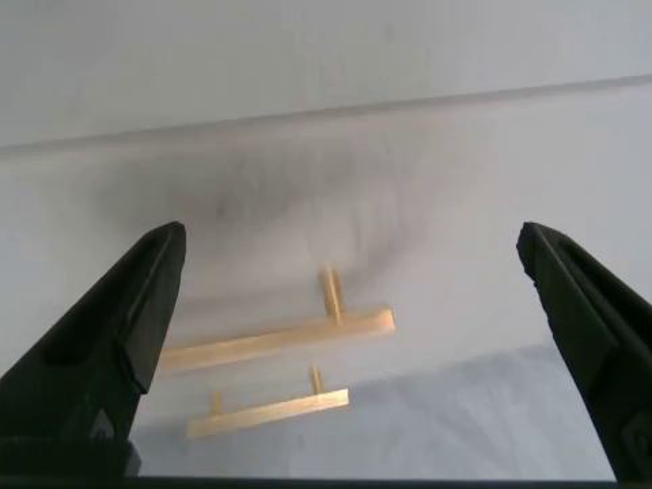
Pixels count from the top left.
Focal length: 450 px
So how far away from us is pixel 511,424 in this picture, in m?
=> About 0.634 m from the camera.
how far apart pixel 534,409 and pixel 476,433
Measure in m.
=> Roughly 0.096 m in a straight line.
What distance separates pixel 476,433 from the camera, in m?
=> Somewhere near 0.626 m.
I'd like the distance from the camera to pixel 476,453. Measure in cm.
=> 61.6 cm.
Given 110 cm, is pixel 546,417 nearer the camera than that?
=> Yes.
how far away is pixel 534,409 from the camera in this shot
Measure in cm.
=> The camera is 64.2 cm from pixel 534,409.
